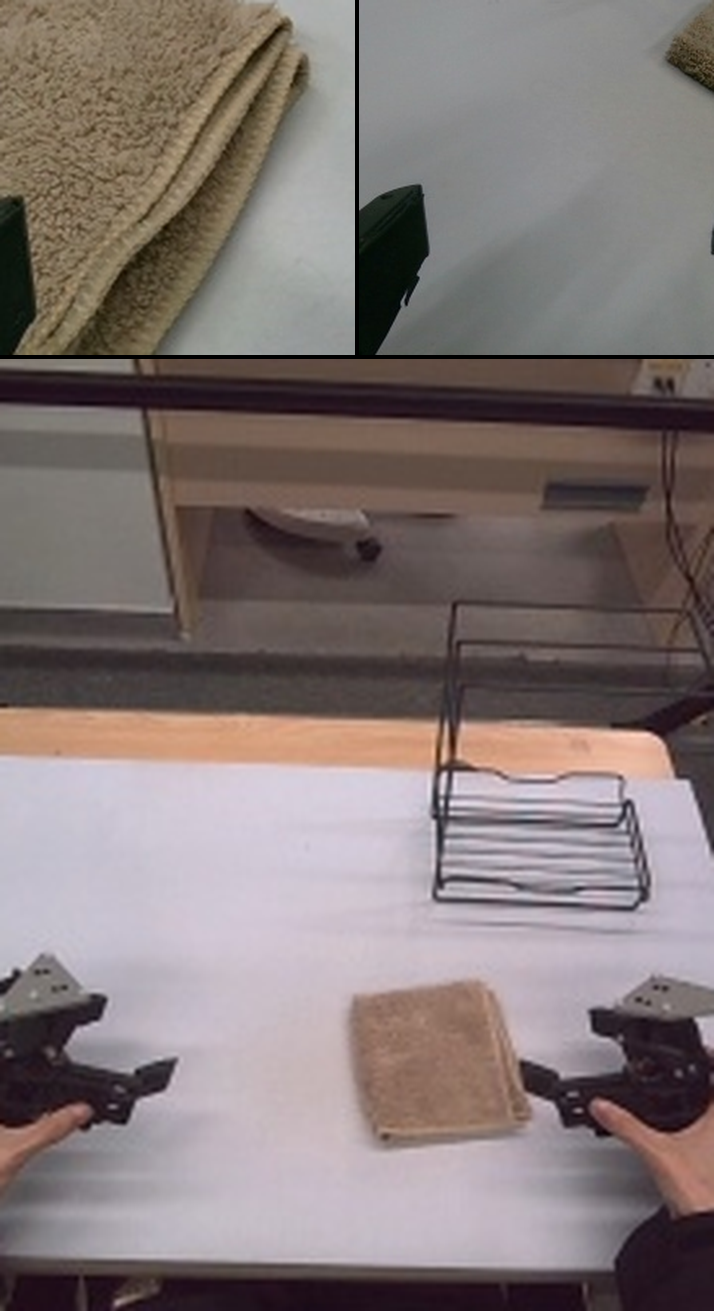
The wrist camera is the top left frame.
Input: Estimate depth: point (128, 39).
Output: Approximately 0.173 metres.
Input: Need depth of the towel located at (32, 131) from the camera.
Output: Approximately 0.163 metres.
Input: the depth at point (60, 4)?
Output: Approximately 0.196 metres.
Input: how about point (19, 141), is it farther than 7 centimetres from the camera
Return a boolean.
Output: True
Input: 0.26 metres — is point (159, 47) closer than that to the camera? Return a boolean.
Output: True
